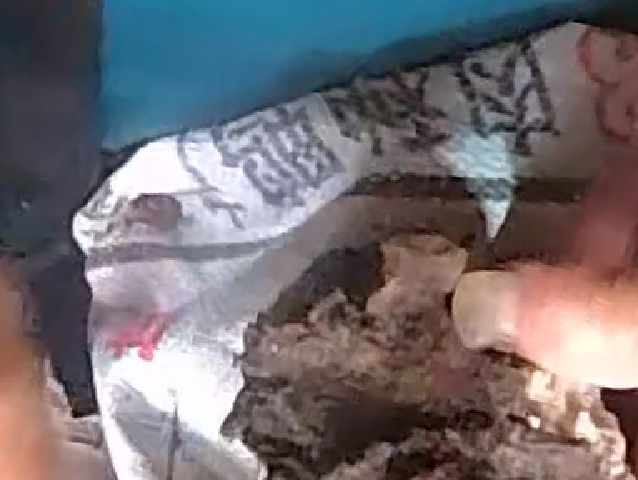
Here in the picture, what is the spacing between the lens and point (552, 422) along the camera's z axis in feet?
0.70

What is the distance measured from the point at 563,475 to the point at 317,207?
0.364 feet

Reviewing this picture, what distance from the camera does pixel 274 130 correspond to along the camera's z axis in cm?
29.6

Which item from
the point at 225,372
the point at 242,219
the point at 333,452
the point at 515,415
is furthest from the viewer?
the point at 242,219

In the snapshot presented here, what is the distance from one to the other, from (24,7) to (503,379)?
14.4cm

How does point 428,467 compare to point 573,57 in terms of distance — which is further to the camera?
point 573,57

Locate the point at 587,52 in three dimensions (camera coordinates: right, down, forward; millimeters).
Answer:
(71, -49, 299)

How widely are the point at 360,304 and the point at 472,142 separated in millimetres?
72

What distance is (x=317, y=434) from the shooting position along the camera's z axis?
23.5cm

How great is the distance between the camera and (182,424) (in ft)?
0.96

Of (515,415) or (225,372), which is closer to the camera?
(515,415)

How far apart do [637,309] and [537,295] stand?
0.02 metres

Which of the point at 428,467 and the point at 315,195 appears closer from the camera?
the point at 428,467

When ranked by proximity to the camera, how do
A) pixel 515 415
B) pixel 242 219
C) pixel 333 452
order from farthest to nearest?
1. pixel 242 219
2. pixel 333 452
3. pixel 515 415

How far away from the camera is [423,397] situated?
0.23 meters

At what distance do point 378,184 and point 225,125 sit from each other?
0.05 meters

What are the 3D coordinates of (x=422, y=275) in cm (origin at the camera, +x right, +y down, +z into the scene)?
(2.0, 0.7, 22.2)

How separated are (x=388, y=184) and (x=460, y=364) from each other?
2.44 inches

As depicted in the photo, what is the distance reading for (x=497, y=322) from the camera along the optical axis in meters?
0.22

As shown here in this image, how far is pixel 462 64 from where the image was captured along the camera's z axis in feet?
0.98

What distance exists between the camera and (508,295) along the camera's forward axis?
21.7 cm

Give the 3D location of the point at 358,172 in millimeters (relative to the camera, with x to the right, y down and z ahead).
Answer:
(10, -17, 285)

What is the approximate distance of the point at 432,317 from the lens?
23.5 cm
